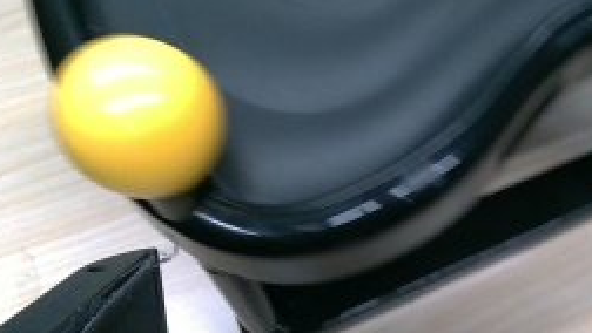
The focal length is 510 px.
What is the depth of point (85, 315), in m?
0.070
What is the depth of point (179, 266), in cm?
23.7
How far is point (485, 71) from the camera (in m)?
0.136
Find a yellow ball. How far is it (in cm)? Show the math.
Pixel: (137, 113)
Edge pixels: (113, 190), (162, 44)
Span in the image = √((162 - 113)² + (190 - 44)²) = 154 px
Real span ≈ 2.9 cm
Depth = focal length × real span / span in the image = 510 × 2.9 / 154 = 9.6 cm
